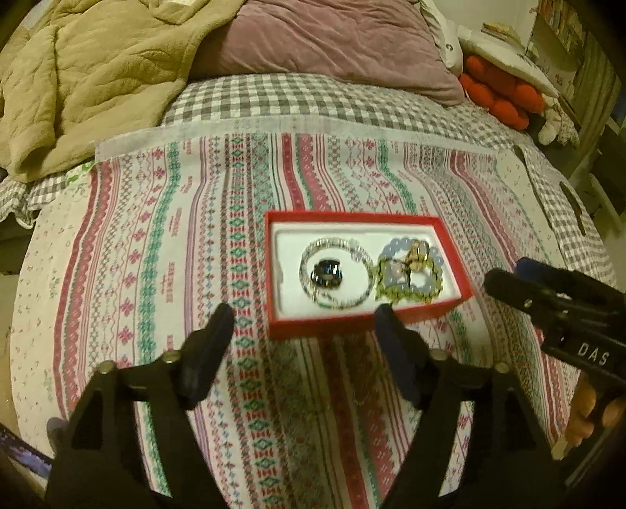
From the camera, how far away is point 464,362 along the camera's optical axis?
188 millimetres

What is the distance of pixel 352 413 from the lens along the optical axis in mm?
161

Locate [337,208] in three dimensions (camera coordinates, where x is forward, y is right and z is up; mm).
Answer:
(274, 40, 44)

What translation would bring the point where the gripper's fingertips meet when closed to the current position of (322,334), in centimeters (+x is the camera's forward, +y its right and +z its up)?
(5.5, 1.6, -3.6)

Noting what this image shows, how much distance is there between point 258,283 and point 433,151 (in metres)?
0.361

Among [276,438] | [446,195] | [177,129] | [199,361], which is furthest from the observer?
[446,195]

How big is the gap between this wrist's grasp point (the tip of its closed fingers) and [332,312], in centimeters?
4.9

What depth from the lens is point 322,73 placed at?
45.7 centimetres

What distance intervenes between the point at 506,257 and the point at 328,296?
0.305m

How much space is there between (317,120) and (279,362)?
1.022 ft

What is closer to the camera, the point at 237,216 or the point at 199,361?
the point at 199,361

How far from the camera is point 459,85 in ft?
1.743

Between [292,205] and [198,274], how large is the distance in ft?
0.410

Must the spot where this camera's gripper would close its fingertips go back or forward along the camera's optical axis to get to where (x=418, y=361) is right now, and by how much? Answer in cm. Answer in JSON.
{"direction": "back", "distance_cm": 5.8}

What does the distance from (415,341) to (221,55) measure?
58.8 cm

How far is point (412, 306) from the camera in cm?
16.1

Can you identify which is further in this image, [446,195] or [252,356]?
[446,195]

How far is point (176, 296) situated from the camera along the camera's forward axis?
193mm

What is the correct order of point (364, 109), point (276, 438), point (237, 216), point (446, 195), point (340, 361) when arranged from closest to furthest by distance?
point (276, 438)
point (340, 361)
point (237, 216)
point (446, 195)
point (364, 109)

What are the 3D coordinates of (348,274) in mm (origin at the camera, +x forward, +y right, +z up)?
(195, 37, -22)

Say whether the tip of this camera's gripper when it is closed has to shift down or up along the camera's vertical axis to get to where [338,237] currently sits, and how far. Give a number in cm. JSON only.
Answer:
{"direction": "up", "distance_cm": 4.3}

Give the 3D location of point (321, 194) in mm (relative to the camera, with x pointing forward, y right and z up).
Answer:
(283, 22, 63)

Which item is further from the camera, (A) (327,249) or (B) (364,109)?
(B) (364,109)

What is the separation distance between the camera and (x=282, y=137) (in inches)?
12.24

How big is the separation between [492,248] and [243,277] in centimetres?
34.2

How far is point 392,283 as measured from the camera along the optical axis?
187mm

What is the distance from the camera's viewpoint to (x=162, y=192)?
26.8cm
